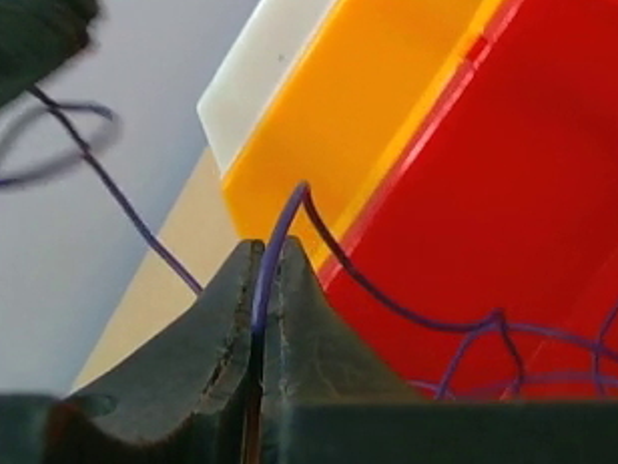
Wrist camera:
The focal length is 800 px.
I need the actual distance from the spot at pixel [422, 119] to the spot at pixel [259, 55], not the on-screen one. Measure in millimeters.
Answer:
Roughly 237 mm.
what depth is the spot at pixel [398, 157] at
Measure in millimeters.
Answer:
I'd say 226 mm.
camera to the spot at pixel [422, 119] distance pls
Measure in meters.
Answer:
I'd estimate 0.223 m.
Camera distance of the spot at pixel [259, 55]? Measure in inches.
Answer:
17.4 in from the camera.
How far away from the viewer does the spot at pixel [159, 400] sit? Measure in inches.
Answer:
3.0 in or so.
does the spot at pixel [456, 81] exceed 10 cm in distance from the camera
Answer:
yes
